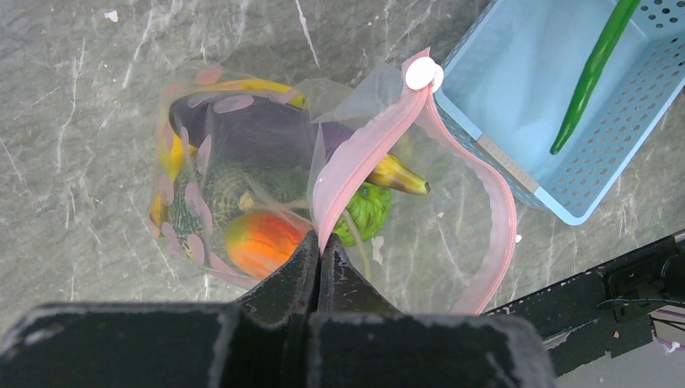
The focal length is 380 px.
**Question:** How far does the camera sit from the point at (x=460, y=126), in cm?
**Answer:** 34.7 centimetres

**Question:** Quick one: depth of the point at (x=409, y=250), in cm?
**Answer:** 43.3 centimetres

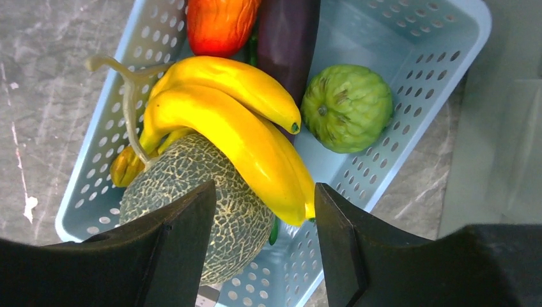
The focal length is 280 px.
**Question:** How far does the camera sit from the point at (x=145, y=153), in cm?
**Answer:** 20.9 centimetres

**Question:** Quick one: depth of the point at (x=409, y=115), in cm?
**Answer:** 21.3 centimetres

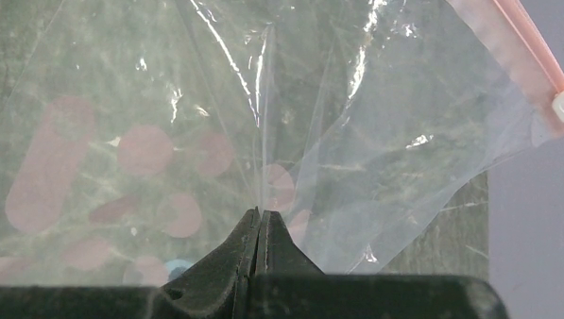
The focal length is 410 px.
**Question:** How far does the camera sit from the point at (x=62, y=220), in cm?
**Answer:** 36.8 centimetres

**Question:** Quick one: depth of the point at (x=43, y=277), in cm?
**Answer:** 35.6 centimetres

